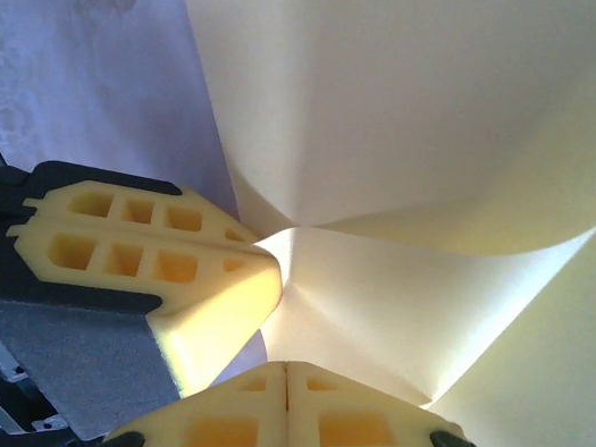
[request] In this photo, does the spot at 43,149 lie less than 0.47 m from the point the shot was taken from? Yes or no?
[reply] yes
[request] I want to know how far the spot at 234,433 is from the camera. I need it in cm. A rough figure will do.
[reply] 7 cm
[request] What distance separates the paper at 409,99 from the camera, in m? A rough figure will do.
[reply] 0.08 m
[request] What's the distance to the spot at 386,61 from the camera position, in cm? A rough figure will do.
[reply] 9 cm
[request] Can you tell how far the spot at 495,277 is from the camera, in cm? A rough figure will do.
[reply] 8 cm
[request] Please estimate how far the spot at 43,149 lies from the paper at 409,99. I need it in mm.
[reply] 259 mm
